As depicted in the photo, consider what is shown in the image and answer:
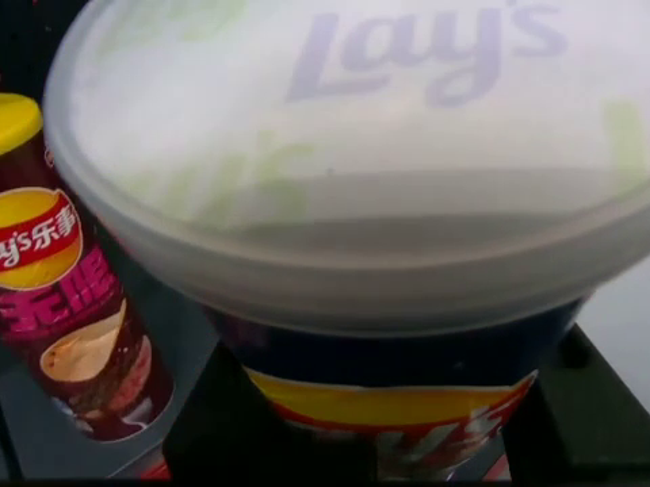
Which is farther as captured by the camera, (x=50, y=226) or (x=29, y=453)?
(x=29, y=453)

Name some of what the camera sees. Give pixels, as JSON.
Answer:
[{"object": "white lid", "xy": [397, 161]}]

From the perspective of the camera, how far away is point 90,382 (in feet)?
0.804

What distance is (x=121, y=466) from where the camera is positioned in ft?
0.887

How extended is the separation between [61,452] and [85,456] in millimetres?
19

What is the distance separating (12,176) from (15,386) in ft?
0.746

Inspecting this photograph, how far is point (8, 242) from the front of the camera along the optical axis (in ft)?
0.605

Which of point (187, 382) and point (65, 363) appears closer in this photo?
point (65, 363)

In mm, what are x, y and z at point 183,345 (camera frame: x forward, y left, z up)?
(340, 106, -77)

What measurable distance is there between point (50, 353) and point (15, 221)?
0.250 ft

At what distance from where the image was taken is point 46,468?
278mm

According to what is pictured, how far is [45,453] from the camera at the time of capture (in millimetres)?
286

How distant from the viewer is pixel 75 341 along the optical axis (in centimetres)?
22.4

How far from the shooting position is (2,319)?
0.207m

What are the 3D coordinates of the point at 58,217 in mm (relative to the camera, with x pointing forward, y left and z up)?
(195, 112, 11)

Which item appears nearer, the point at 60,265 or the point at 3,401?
the point at 60,265

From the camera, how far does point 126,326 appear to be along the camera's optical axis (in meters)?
0.247
